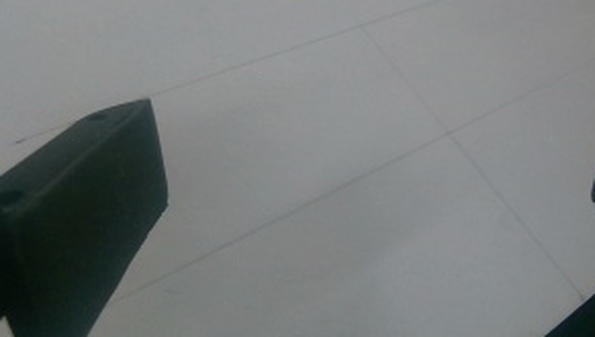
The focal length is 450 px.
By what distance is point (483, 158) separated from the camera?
235 millimetres

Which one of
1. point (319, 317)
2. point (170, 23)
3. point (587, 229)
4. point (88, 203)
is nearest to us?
point (88, 203)

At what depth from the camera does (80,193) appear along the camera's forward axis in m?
0.070

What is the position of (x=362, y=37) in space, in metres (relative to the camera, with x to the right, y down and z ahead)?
(0.042, -0.083, 0.275)

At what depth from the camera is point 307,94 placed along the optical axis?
25.0cm

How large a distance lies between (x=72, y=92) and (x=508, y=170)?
0.767 ft

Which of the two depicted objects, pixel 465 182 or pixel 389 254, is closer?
pixel 389 254

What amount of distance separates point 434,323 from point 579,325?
2.77 inches

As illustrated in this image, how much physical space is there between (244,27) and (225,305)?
6.45 inches

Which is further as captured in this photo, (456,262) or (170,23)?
(170,23)

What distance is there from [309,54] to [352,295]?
0.143 metres

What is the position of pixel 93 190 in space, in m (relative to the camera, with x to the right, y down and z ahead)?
(-0.031, 0.003, 0.072)

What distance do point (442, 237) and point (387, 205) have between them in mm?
31

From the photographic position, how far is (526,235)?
214 millimetres

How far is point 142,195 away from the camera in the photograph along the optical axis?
85 mm

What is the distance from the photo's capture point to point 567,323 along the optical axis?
0.193 m

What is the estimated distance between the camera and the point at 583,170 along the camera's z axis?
23.4 centimetres

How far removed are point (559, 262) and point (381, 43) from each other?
16.2 centimetres

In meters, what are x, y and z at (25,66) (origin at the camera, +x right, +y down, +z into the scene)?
(-0.140, -0.054, 0.248)

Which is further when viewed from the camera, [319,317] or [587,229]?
[587,229]

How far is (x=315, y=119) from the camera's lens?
24.2 cm

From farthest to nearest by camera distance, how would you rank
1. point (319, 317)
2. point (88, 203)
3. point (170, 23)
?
1. point (170, 23)
2. point (319, 317)
3. point (88, 203)

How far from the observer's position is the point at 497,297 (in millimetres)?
198
